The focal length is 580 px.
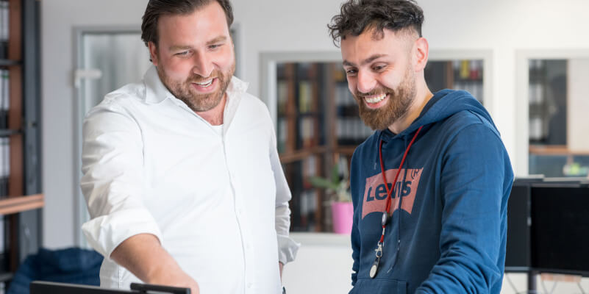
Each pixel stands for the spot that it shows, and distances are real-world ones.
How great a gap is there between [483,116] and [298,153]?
418 centimetres

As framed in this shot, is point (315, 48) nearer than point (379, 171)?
No

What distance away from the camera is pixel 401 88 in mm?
1215

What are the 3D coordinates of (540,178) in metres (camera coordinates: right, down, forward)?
(1.10, 0.14, 2.61)

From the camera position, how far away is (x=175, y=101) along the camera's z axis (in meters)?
1.44

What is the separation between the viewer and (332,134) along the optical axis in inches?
230

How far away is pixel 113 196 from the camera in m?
1.08

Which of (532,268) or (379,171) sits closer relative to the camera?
(379,171)

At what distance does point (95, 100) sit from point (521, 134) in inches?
114

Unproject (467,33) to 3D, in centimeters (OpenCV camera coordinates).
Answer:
(110, -72, 370)

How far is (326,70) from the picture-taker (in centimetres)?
577

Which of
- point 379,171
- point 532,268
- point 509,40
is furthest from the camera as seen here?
point 509,40

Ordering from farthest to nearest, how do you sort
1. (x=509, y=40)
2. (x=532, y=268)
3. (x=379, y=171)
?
(x=509, y=40) > (x=532, y=268) > (x=379, y=171)

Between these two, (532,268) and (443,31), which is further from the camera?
(443,31)

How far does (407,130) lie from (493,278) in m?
0.35

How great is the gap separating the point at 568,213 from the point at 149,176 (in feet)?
6.02

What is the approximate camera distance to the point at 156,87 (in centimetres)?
145

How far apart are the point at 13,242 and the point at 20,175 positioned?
1.45 ft

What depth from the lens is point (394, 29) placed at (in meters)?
1.19

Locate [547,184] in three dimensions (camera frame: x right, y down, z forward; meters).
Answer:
(1.10, 0.16, 2.54)

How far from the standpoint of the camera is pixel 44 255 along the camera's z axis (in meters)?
3.53

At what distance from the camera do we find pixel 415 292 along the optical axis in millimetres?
972

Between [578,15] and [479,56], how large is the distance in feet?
2.08
